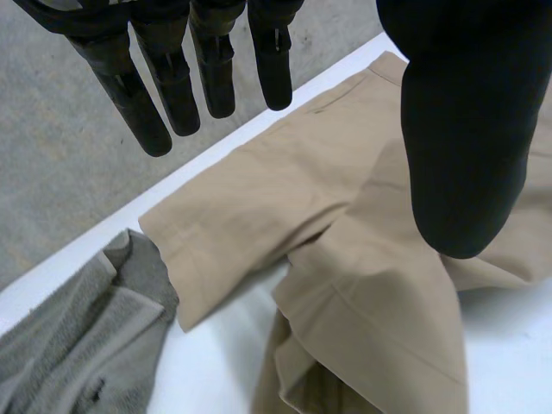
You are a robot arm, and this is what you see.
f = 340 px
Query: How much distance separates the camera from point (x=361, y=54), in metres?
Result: 0.717 metres
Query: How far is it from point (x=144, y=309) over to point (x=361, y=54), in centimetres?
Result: 65.8 centimetres
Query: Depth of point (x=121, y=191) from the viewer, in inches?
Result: 25.0 inches
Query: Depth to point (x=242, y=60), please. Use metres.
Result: 0.655 metres
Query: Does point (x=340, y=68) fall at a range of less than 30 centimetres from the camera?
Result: no
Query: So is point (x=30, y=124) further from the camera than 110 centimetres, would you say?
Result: no
